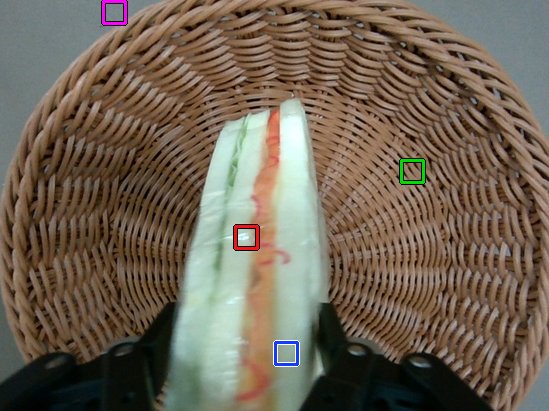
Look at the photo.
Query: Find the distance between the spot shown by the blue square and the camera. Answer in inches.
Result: Depth: 4.9 in.
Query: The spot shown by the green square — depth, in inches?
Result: Close to 7.9 in.
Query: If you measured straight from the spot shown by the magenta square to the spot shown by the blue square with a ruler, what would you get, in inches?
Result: It comes to 8.5 in.
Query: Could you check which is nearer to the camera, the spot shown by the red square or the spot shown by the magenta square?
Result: That's the spot shown by the red square.
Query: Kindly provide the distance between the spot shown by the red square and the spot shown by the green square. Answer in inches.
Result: Best guess: 4.7 in.
